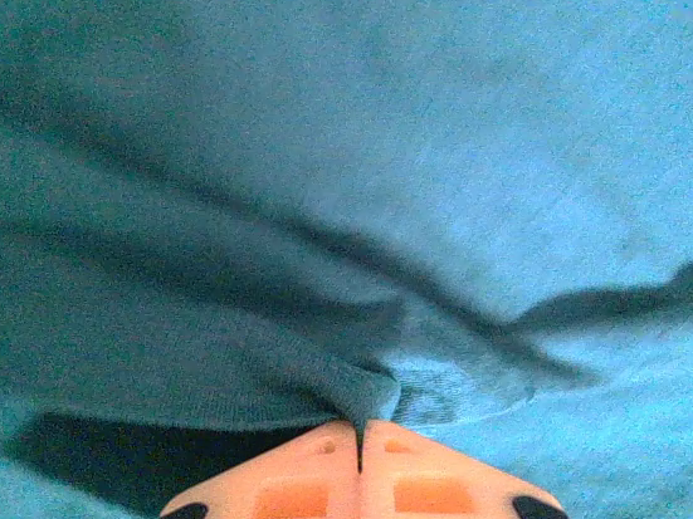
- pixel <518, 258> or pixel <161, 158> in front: Pixel <161, 158>.
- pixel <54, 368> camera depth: 0.106 metres.
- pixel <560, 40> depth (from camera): 0.145 metres.
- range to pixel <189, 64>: 0.120 metres.
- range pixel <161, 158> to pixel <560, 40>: 0.119 metres.
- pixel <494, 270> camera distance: 0.155 metres.
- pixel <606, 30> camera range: 0.148 metres.
